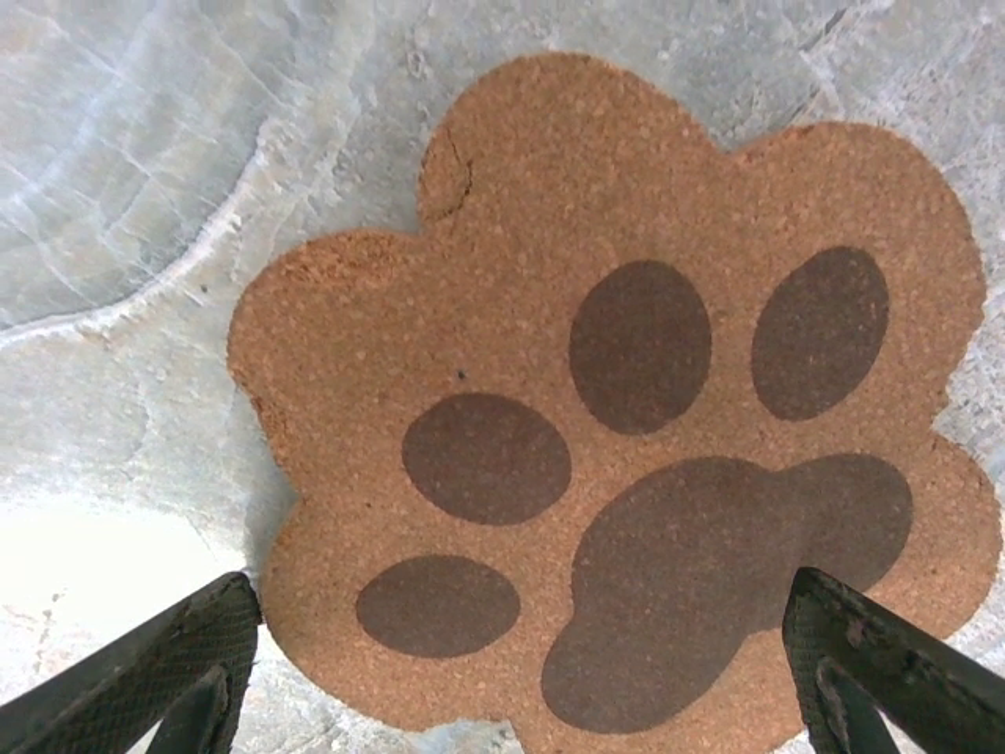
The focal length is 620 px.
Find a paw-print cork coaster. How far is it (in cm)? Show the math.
Pixel: (613, 409)
Edge pixels: (265, 426), (943, 384)
Span in pixels = sqrt((943 - 265)^2 + (426 - 384)^2) = 679 px
Real span: about 10.0 cm
Distance from the camera = focal length * real span / span in pixels = 620 * 10.0 / 679 = 9.1 cm
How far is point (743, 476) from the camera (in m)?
0.093
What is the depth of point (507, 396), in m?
0.085
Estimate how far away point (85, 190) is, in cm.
7.8
